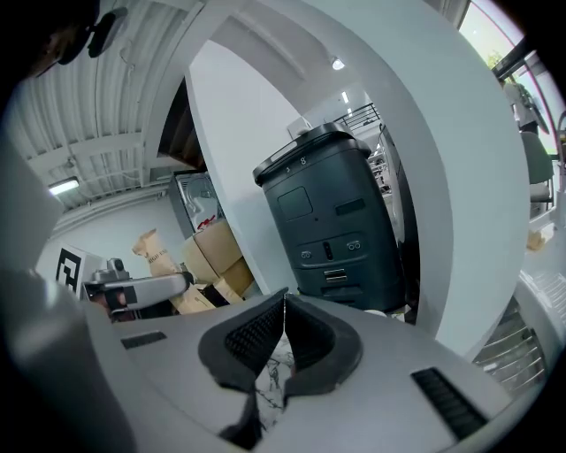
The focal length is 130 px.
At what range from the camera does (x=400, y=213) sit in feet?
2.358

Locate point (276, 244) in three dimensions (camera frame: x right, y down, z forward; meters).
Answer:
(-0.060, 0.125, 0.926)

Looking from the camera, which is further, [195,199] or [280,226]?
[195,199]

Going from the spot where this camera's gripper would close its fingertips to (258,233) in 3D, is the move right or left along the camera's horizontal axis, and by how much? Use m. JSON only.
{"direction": "left", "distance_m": 0.158}

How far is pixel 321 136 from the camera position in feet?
1.359

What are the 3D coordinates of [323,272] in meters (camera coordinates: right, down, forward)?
(0.185, 0.223, 0.611)

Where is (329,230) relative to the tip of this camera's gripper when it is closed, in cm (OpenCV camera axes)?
(19.4, -3.8, 43.8)

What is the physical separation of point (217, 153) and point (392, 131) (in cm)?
84.7

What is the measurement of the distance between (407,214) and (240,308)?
917mm

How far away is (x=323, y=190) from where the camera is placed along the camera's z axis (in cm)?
51.0

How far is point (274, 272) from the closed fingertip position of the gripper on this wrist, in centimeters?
78.6

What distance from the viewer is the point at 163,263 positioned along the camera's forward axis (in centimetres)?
12.5

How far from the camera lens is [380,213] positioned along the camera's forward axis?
0.466m

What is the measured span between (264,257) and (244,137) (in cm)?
92.9

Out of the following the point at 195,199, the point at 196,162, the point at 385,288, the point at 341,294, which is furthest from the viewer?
the point at 196,162

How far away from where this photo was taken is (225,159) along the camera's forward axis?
29.01 inches

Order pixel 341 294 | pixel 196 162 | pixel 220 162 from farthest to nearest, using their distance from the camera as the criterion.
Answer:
pixel 196 162 → pixel 220 162 → pixel 341 294

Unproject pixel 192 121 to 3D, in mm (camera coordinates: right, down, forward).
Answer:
(-1211, -1378, 1260)

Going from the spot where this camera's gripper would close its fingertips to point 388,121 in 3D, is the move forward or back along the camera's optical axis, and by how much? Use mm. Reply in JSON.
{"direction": "forward", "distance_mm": 124}

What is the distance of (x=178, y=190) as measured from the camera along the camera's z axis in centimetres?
121.5

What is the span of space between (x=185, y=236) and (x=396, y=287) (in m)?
2.079

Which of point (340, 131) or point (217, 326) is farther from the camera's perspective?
point (340, 131)

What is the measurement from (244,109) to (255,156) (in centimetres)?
58.5

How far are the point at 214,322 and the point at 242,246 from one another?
2.436ft

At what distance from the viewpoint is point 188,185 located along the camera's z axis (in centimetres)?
129.6

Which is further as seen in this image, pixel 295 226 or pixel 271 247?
pixel 271 247

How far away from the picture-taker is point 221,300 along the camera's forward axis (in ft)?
2.340
